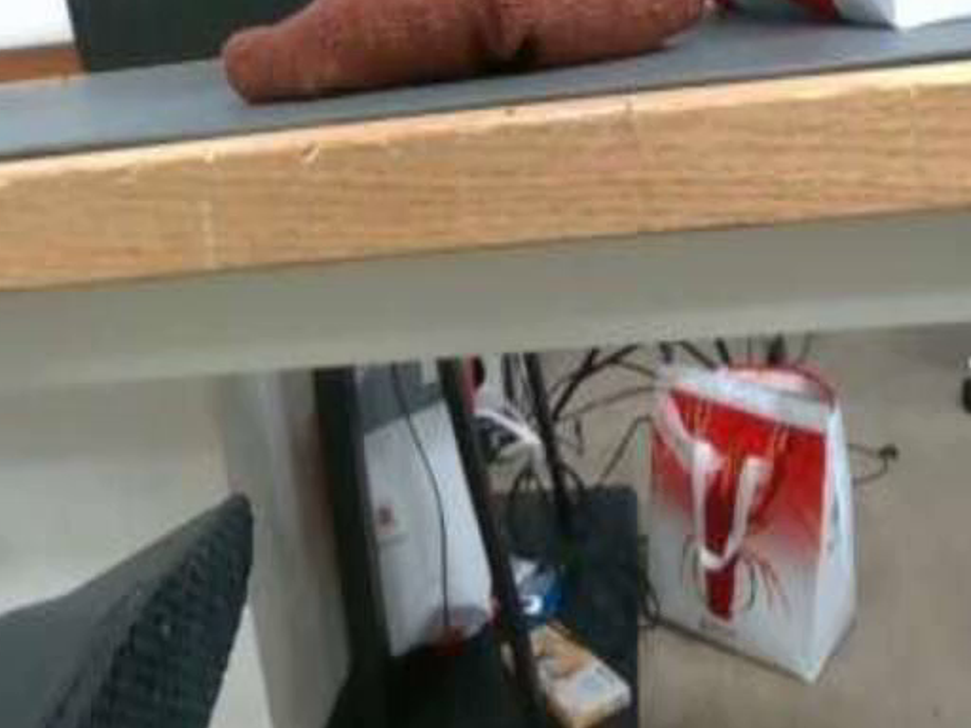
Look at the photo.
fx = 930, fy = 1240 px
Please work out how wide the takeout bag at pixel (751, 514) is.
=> 0.3 meters
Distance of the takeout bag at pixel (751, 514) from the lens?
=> 1.4 meters
